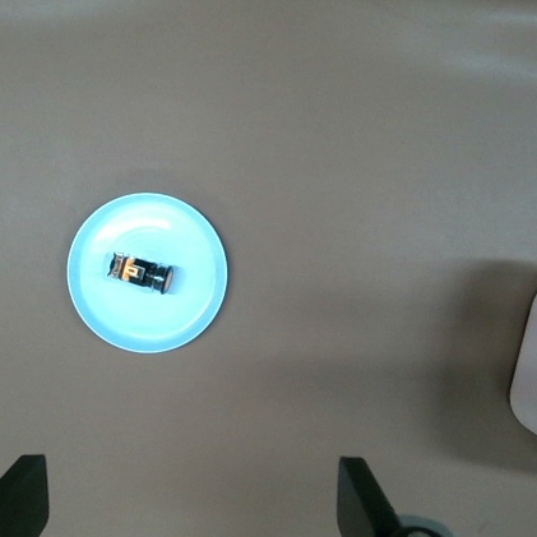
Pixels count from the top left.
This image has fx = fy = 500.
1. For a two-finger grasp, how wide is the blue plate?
~184mm
